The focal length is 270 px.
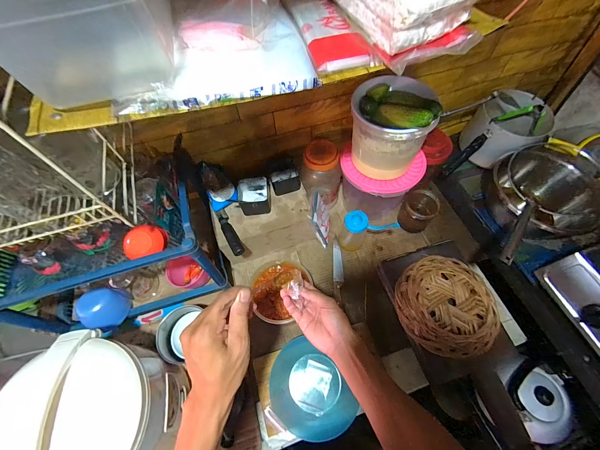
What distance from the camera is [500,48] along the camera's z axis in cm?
70.3

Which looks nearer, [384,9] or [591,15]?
[384,9]

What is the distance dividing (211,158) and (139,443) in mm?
574

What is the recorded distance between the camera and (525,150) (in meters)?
0.781

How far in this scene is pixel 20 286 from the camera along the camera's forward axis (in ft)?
1.732

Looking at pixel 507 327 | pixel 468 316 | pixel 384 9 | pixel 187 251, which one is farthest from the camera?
pixel 507 327

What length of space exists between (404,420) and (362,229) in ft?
1.346

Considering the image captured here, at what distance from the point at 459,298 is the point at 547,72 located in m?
0.780

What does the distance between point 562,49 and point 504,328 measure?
2.671ft

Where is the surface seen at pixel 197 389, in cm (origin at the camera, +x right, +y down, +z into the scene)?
(-11.0, 17.7, 29.1)

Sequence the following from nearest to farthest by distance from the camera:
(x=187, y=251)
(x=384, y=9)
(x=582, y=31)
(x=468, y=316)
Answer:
(x=384, y=9) → (x=187, y=251) → (x=468, y=316) → (x=582, y=31)

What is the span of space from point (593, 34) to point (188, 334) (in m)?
1.209

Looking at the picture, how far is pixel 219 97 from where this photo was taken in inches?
11.00

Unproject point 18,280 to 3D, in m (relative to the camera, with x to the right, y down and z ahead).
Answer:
(-0.548, 0.109, 0.527)

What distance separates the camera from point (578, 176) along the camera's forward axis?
720mm

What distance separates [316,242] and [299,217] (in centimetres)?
13.7

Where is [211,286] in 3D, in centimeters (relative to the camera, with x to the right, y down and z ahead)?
(-22.0, 15.3, 67.3)

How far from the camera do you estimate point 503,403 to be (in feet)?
1.880

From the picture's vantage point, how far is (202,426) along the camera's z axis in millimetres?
285

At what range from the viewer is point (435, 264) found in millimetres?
675

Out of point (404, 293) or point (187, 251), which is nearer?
point (187, 251)

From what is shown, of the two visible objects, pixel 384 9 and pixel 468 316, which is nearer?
pixel 384 9

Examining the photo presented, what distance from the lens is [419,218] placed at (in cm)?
75.7
